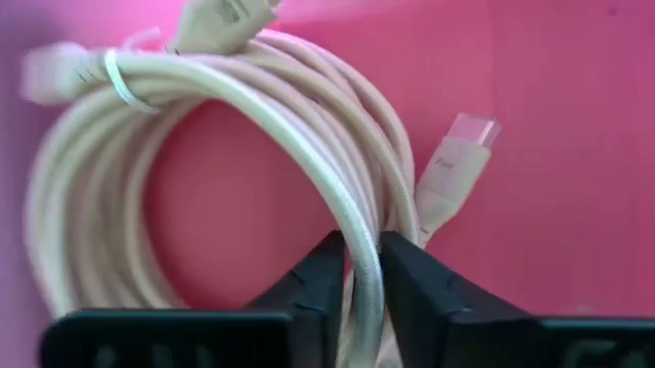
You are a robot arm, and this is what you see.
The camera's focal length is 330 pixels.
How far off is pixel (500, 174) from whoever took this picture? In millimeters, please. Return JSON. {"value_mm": 124}
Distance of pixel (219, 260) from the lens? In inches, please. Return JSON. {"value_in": 6}
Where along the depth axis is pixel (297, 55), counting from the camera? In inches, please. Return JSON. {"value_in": 4}
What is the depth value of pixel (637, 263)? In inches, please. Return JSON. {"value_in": 5}
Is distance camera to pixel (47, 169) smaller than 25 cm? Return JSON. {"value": true}
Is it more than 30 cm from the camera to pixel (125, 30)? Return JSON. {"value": false}
